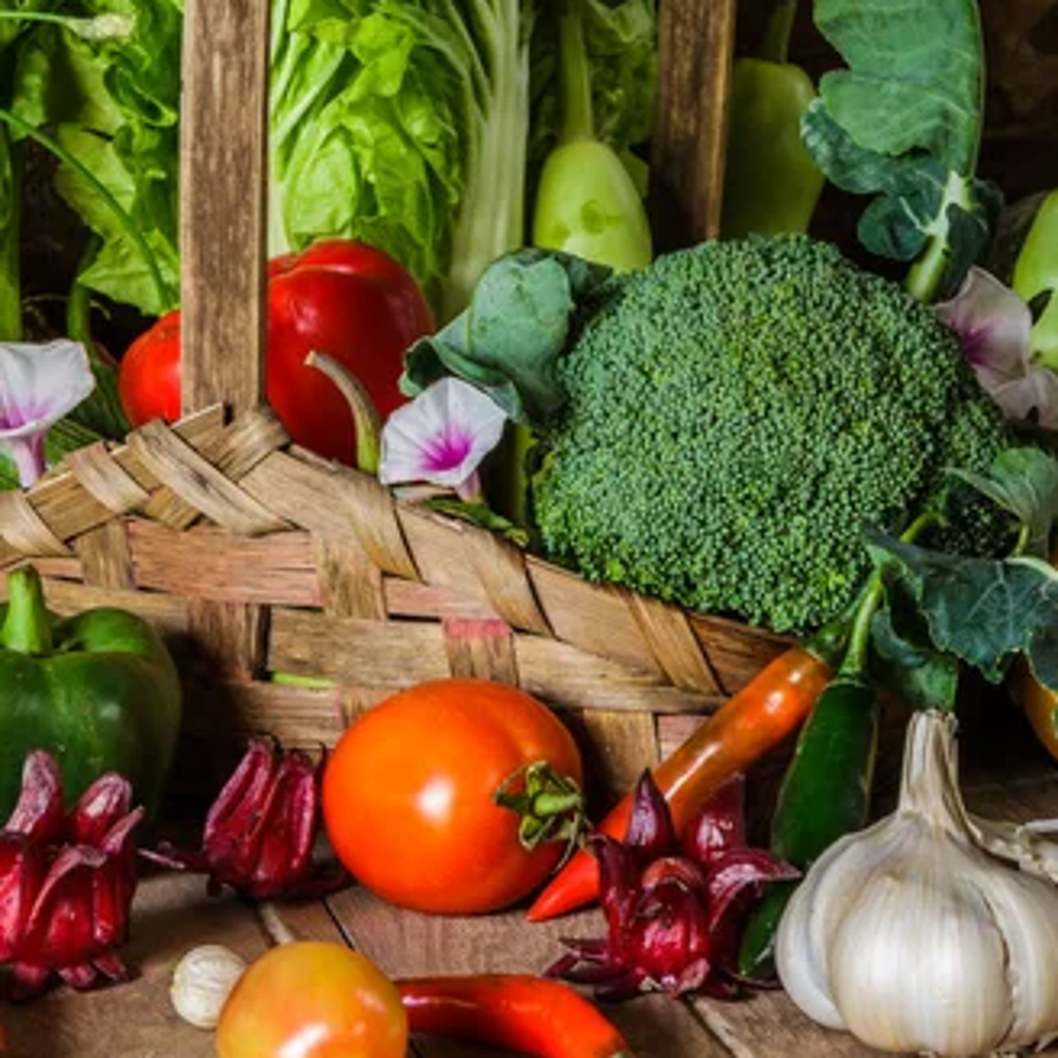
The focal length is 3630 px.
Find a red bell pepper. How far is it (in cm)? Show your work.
Location: (298, 327)
Edges: (120, 398), (427, 308)
Span in the image = √((427 - 120)² + (398 - 308)²) = 320 px
True span ≈ 9.0 cm
Distance = focal length × true span / span in the image = 3630 × 9.0 / 320 = 102.1 cm
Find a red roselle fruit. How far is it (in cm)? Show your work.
Location: (672, 901)
Edges: (611, 995), (743, 785)
Span in the image = √((743 - 611)² + (995 - 785)²) = 248 px
True span ≈ 6.0 cm
Distance = focal length × true span / span in the image = 3630 × 6.0 / 248 = 87.8 cm
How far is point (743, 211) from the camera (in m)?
1.179
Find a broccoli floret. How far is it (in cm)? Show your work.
Location: (759, 430)
Edges: (543, 459), (995, 408)
Span in the image = √((995 - 543)² + (459 - 408)²) = 455 px
True span ≈ 11.9 cm
Distance = focal length × true span / span in the image = 3630 × 11.9 / 455 = 94.9 cm
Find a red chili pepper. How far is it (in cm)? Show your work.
Location: (708, 759)
Edges: (530, 920), (837, 643)
Span in the image = √((837 - 530)² + (920 - 643)²) = 413 px
True span ≈ 10.5 cm
Distance = focal length × true span / span in the image = 3630 × 10.5 / 413 = 92.3 cm
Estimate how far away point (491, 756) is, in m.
0.906
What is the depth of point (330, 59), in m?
1.100
